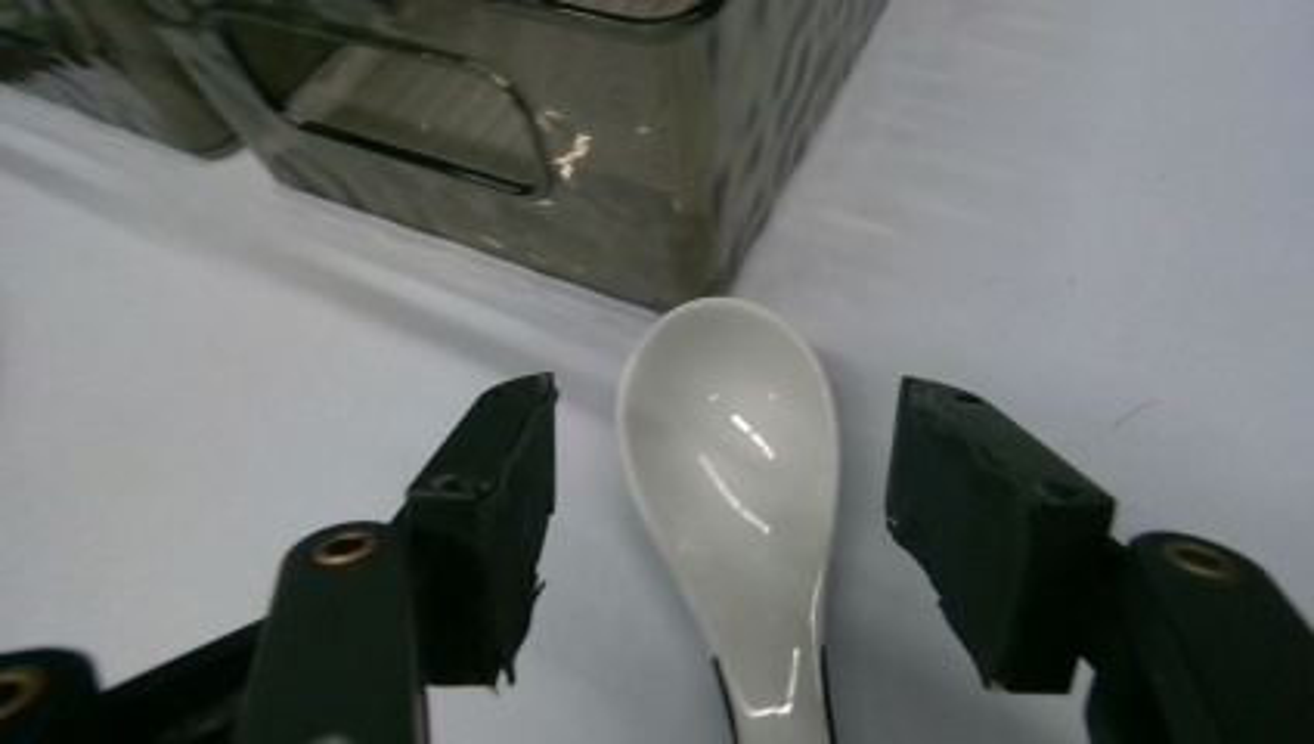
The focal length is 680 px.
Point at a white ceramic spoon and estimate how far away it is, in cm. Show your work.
Position in the image: (723, 401)
Edges: (728, 299), (728, 689)
Size in pixels = 689 - 299 = 390 px
True size ≈ 7.2 cm
Distance from the camera = focal length · true size / size in pixels = 680 · 7.2 / 390 = 12.6 cm
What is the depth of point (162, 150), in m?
0.218
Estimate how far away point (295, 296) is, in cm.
18.0
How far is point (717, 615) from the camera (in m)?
0.117
